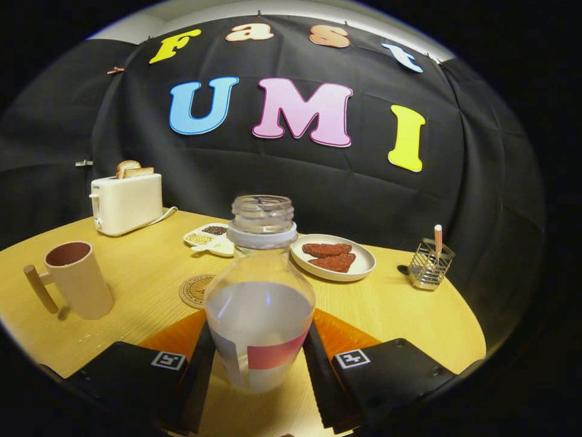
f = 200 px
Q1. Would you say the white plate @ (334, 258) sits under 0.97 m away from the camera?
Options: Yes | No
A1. Yes

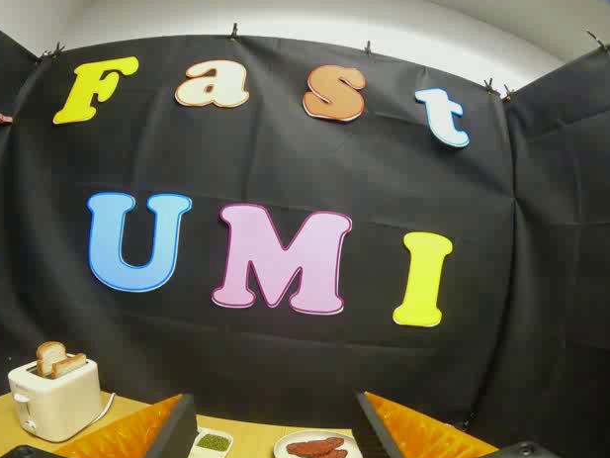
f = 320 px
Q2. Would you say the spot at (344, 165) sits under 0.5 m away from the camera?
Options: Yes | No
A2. No

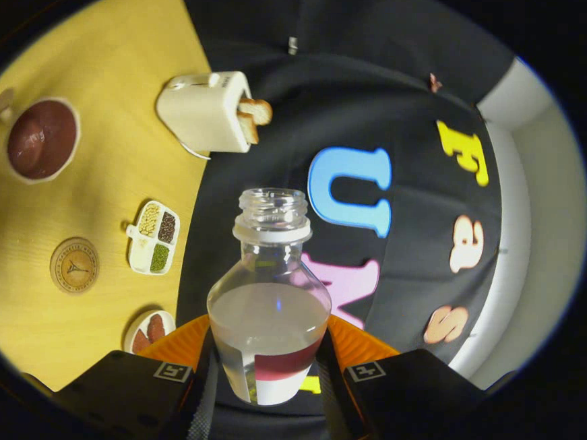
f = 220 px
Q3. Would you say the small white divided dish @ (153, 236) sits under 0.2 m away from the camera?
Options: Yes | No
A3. No

